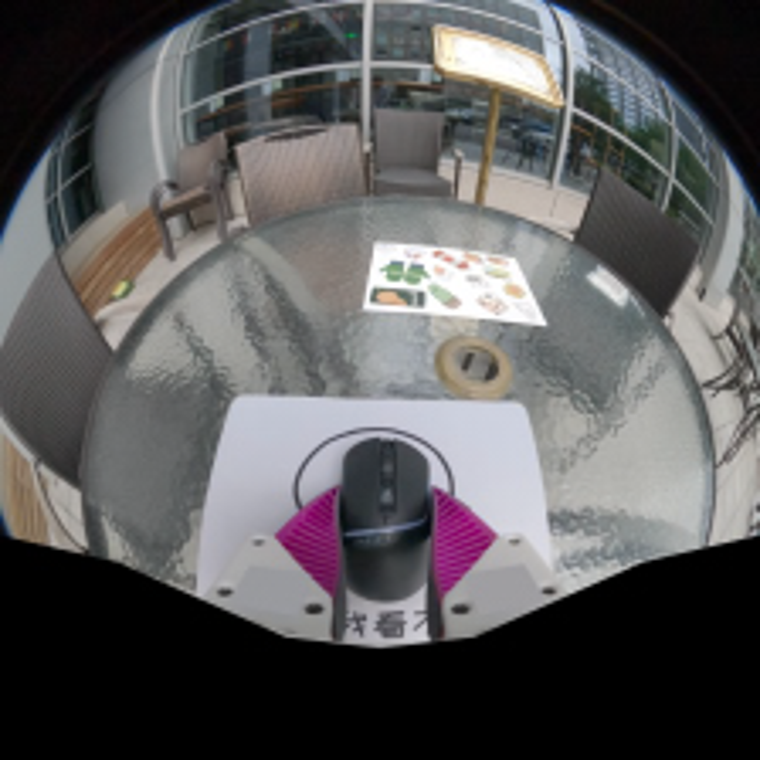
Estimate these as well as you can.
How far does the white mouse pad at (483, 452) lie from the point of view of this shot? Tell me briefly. 0.224 meters, roughly.
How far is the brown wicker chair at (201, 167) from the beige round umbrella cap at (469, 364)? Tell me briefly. Roughly 2.868 meters in a straight line.
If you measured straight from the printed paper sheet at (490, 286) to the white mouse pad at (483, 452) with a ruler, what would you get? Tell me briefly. ~0.226 meters
